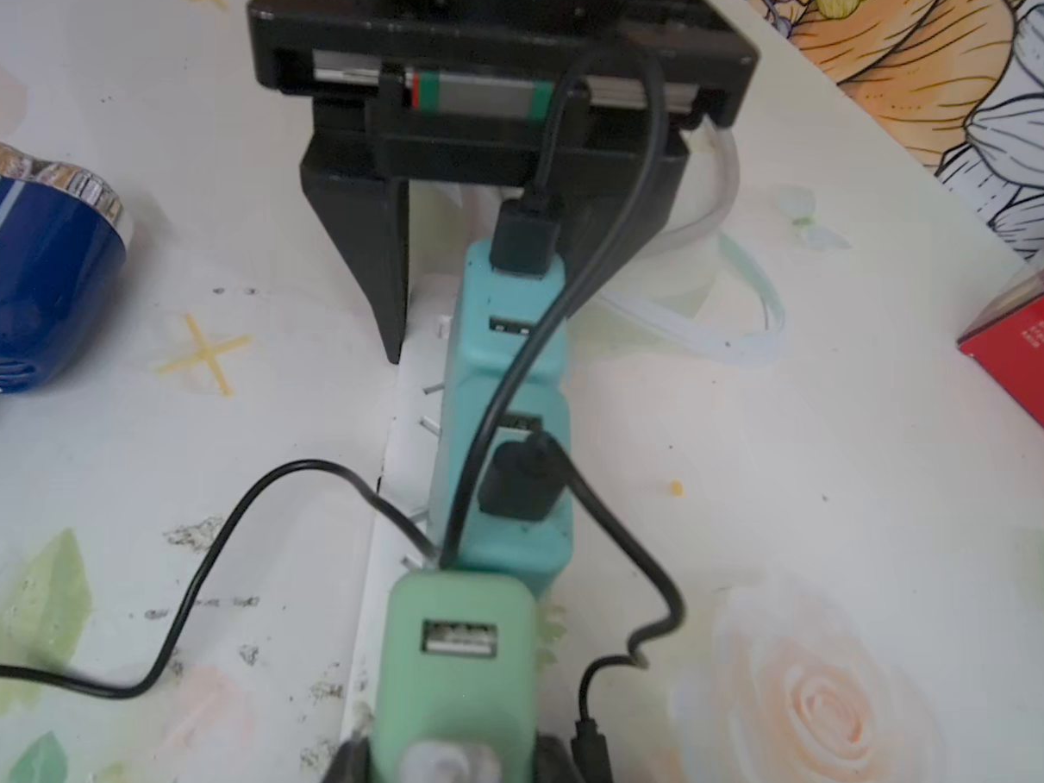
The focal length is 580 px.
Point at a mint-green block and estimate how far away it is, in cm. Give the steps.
Location: (442, 694)
Opposite edges: (375, 714), (536, 721)
Size in the image = √((536 − 375)² + (721 − 714)²) = 161 px
Real size ≈ 2.2 cm
Distance = focal length × real size / size in the image = 580 × 2.2 / 161 = 7.9 cm
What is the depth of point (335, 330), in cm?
20.8
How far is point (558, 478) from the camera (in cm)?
10.3
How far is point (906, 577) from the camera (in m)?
0.228
